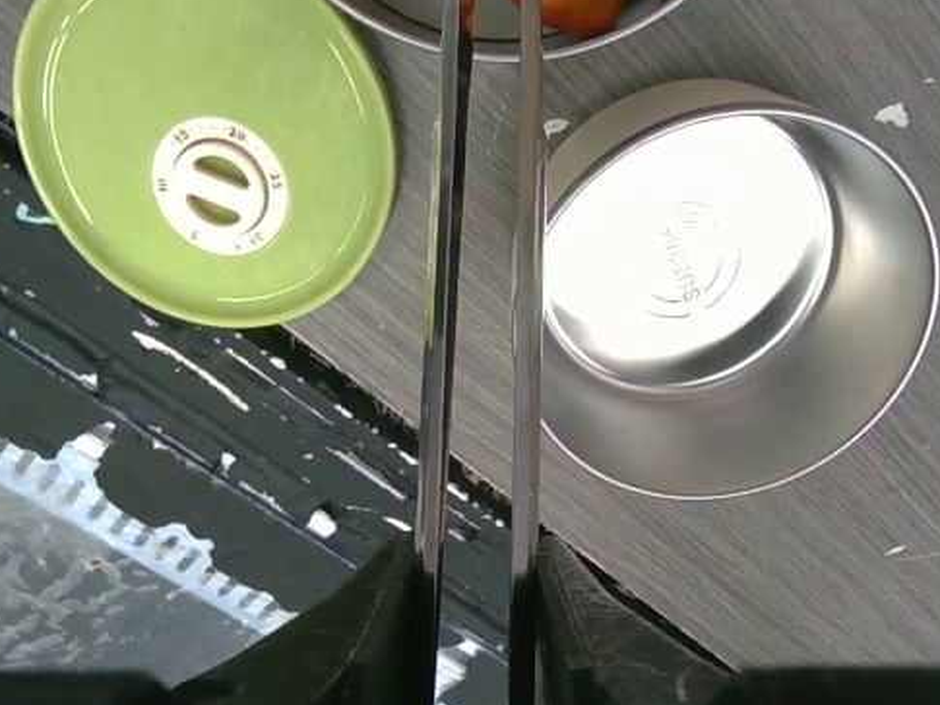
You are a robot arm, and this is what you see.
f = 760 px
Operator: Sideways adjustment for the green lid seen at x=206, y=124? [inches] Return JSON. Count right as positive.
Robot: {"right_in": -3.3}
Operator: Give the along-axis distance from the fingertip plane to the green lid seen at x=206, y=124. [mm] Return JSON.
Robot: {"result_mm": 144}
